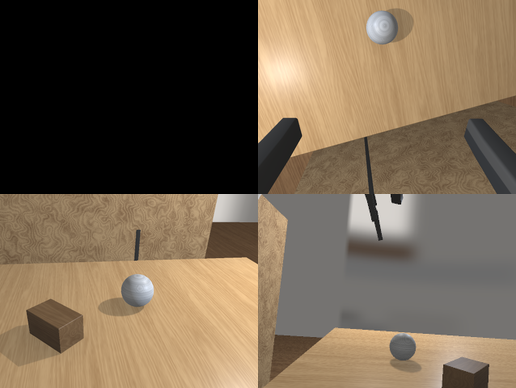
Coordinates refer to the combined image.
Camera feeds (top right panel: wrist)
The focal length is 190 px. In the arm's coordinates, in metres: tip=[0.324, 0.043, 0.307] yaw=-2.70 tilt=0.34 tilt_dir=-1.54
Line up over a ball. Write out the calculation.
Ball: at (382, 27)
Going straight down, the gripper lands at: (363, 73)
Offset right in the image ≈ 0.035 m
Offset up in the image ≈ 0.094 m
Image right, in the arm's axes = (cos(yaw), sin(yaw)) = (cos(-2.70), sin(-2.70)) = (-0.904, -0.427)
Image up, in the arm's axes = (-sin(yaw), cos(yaw)) = (0.427, -0.904)
Move = offset right × image right + offset up × image up = 0.035 × (-0.904, -0.427) + 0.094 × (0.427, -0.904) = (0.008, -0.100) m
Target = tip + move = (0.324, 0.043) + (0.008, -0.100) = (0.332, -0.057) m
Length of the move = √(0.008² + (-0.100)²) = 0.100 m
Lined up before the move (within 0.02 m)? 0.100 ≥ 0.02, so no
